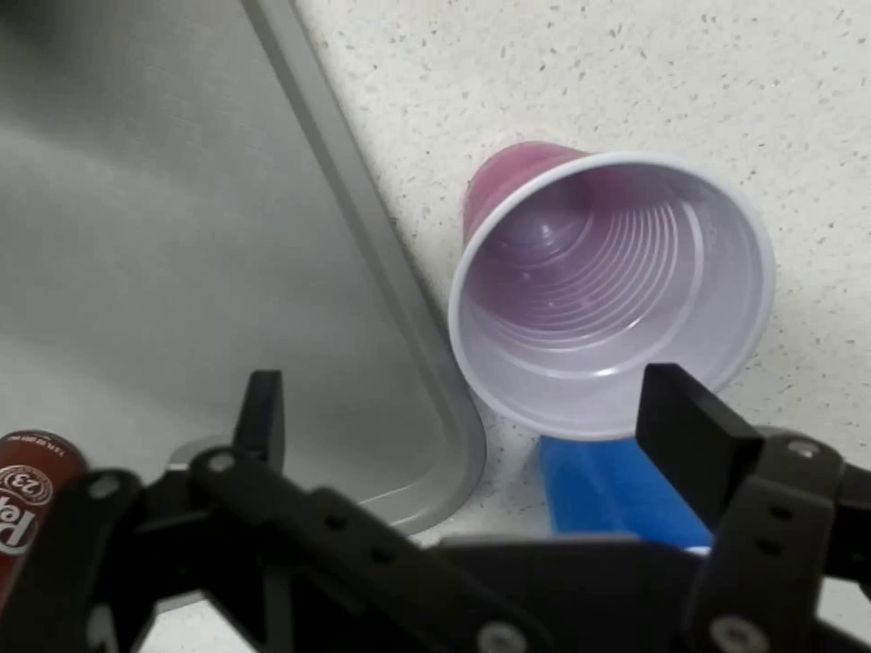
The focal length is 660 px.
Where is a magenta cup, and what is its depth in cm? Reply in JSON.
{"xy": [615, 279], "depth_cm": 26.5}
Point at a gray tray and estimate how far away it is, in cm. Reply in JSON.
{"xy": [83, 237], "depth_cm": 31.7}
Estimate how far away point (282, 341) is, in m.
0.33
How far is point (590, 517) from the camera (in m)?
0.28
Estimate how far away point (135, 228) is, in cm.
31.4
